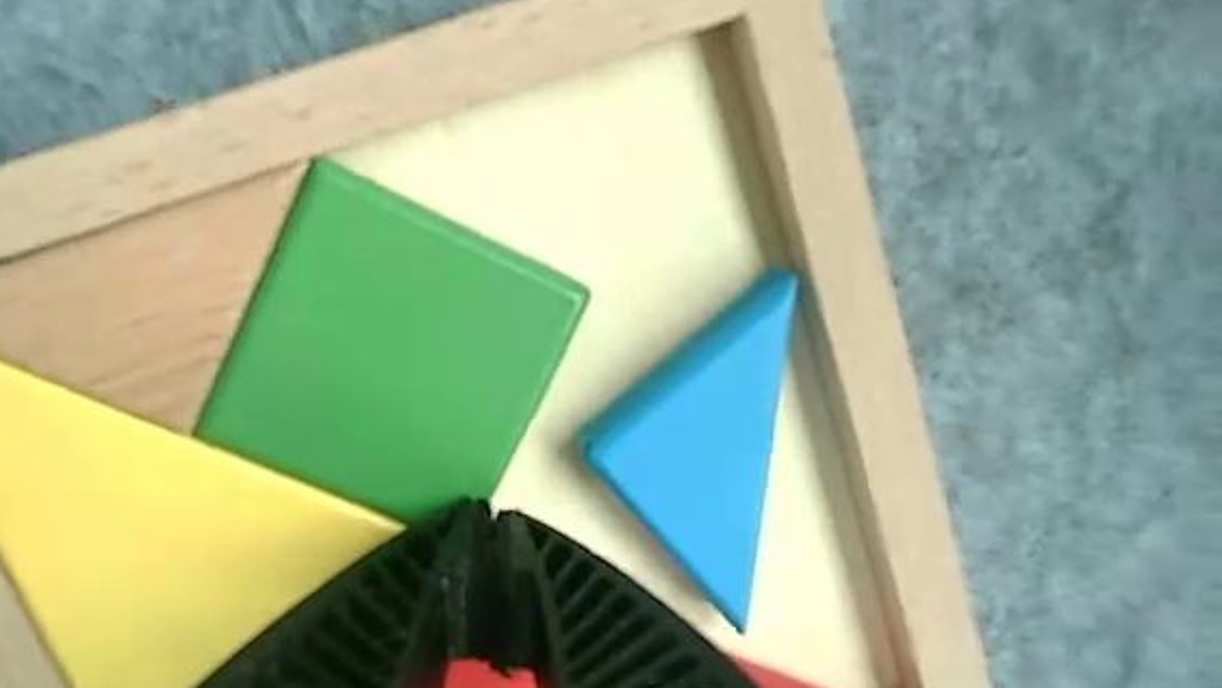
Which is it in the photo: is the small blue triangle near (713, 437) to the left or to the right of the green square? right
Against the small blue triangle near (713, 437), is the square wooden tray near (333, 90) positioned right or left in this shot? left
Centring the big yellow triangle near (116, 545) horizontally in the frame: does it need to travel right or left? right
